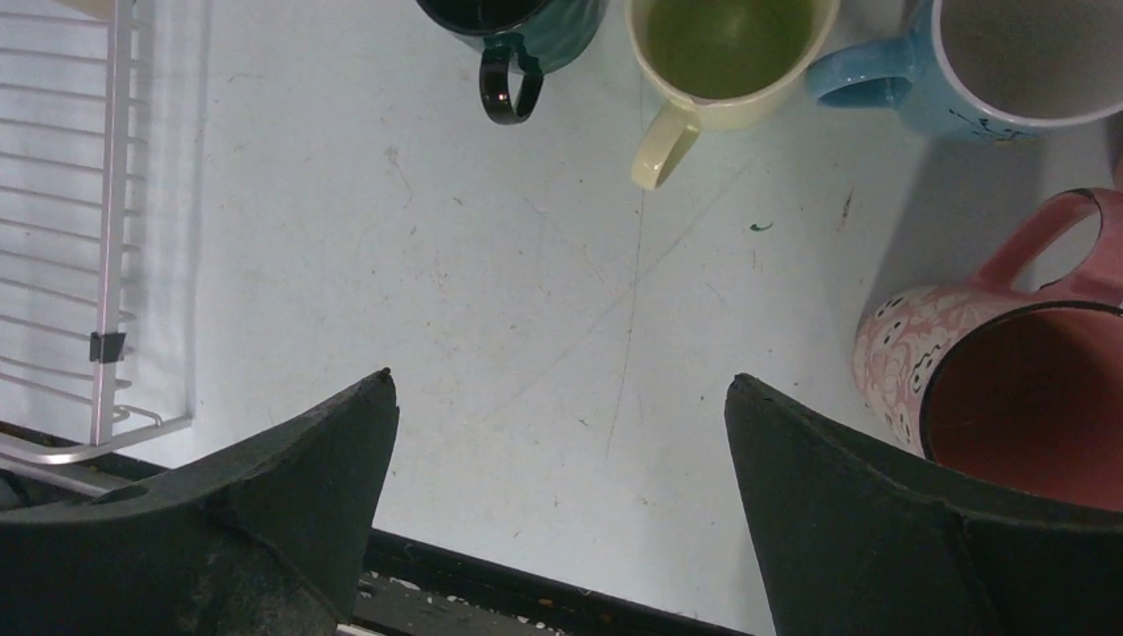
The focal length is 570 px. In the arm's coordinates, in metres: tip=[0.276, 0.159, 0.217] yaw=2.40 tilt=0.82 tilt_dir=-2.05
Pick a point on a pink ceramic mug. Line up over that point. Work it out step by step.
Pink ceramic mug: pixel (988, 363)
Going straight down, the gripper lands at: (652, 311)
Error right in the picture ~ 0.176 m
Error up in the picture ~ -0.020 m
Picture right, in the arm's axes = (cos(yaw), sin(yaw)) = (cos(2.40), sin(2.40)) = (-0.737, 0.675)
Picture up, in the arm's axes = (-sin(yaw), cos(yaw)) = (-0.675, -0.737)
Move = error right * picture right + error up * picture up = 0.176 * (-0.737, 0.675) + (-0.020) * (-0.675, -0.737) = (-0.116, 0.134) m
Target = tip + move = (0.276, 0.159) + (-0.116, 0.134) = (0.160, 0.293) m
Length of the move = sqrt((-0.116)**2 + 0.134**2) = 0.177 m
Already lined up (within 0.02 m)? 0.177 >= 0.02, so no
